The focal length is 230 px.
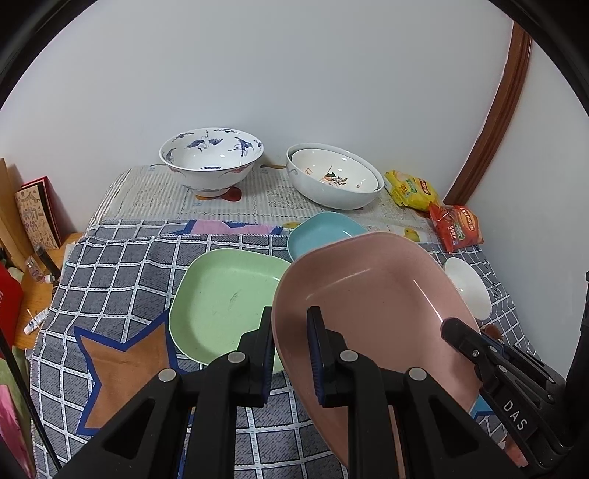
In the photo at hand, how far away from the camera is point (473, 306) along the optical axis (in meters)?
0.293

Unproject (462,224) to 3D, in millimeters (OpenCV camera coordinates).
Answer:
(405, -74, 420)

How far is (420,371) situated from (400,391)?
0.035ft

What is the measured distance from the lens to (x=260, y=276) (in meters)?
0.278

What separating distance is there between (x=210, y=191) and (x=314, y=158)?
246 mm

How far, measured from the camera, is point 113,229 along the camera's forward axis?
0.901 ft

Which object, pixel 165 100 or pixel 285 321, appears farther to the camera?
pixel 165 100

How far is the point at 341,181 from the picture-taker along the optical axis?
1.543 feet

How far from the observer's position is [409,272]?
159 mm

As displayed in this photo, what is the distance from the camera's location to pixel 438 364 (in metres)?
0.124

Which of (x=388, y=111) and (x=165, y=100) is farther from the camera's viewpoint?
(x=388, y=111)

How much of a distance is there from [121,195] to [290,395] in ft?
1.397

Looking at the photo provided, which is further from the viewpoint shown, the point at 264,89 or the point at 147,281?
the point at 264,89

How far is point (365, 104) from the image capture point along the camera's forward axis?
409mm

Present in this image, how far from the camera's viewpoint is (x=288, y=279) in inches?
4.81

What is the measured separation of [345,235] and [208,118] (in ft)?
1.174

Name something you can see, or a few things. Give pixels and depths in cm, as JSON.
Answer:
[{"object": "pink plate", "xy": [371, 294], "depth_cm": 15.0}, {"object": "blue-patterned bowl", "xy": [212, 158], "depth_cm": 40.8}, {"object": "green plate", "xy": [224, 298], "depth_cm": 25.2}]

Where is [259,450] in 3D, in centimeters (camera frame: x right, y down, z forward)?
(-2.9, 18.1, 15.3)
